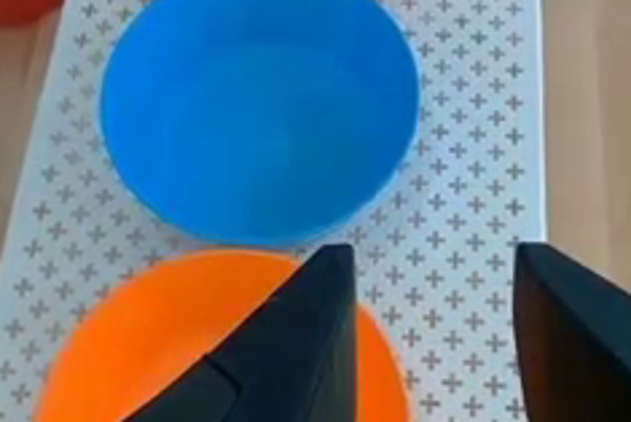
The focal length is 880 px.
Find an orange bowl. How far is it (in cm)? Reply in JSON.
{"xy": [175, 310], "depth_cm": 30.3}
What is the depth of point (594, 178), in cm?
51.2
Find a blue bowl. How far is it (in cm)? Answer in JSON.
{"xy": [259, 84], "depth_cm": 36.8}
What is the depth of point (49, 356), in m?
0.33
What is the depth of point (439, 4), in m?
0.40
